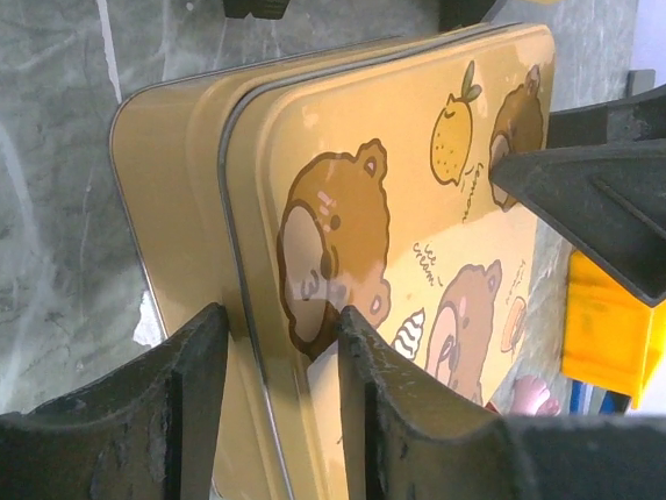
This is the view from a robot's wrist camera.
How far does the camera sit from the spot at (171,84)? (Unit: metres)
The camera is 0.162 m from the spot at (171,84).
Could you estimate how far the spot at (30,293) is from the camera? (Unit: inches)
Estimated at 5.7 in.
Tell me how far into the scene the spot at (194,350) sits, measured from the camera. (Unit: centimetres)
Depth: 10.3 cm.
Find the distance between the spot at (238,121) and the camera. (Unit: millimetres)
Depth: 118 mm.
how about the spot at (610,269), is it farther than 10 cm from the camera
yes
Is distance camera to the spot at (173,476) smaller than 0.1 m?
yes
